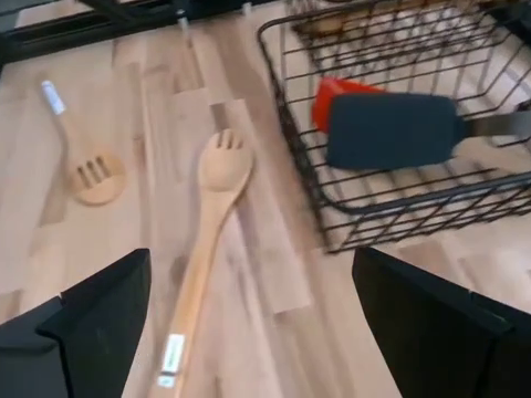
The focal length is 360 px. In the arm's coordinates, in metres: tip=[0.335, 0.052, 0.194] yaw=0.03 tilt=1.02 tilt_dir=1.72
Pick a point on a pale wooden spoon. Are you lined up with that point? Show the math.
Pale wooden spoon: pixel (226, 158)
Where the gripper would land if lowered vertically: (289, 383)
Gap right in the image ≈ -0.047 m
Gap up in the image ≈ 0.232 m
Image right, in the arm's axes = (cos(yaw), sin(yaw)) = (cos(0.03), sin(0.03)) = (1.000, 0.030)
Image up, in the arm's axes = (-sin(yaw), cos(yaw)) = (-0.030, 1.000)
Move = gap right * image right + gap up * image up = -0.047 * (1.000, 0.030) + 0.232 * (-0.030, 1.000) = (-0.054, 0.231) m
New position = tip + move = (0.335, 0.052) + (-0.054, 0.231) = (0.281, 0.283) m
Distance to move = sqrt((-0.054)^2 + 0.231^2) = 0.237 m
Lined up (within 0.02 m)? 0.237 >= 0.02, so no
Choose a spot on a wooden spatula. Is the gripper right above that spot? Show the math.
Wooden spatula: pixel (96, 177)
Where the gripper would land if lowered vertically: (289, 383)
Gap right in the image ≈ -0.197 m
Gap up in the image ≈ 0.216 m
Image right, in the arm's axes = (cos(yaw), sin(yaw)) = (cos(0.03), sin(0.03)) = (1.000, 0.030)
Image up, in the arm's axes = (-sin(yaw), cos(yaw)) = (-0.030, 1.000)
Move = gap right * image right + gap up * image up = -0.197 * (1.000, 0.030) + 0.216 * (-0.030, 1.000) = (-0.203, 0.210) m
New position = tip + move = (0.335, 0.052) + (-0.203, 0.210) = (0.132, 0.262) m
Distance to move = sqrt((-0.203)^2 + 0.210^2) = 0.292 m
Lined up (within 0.02 m)? 0.292 >= 0.02, so no
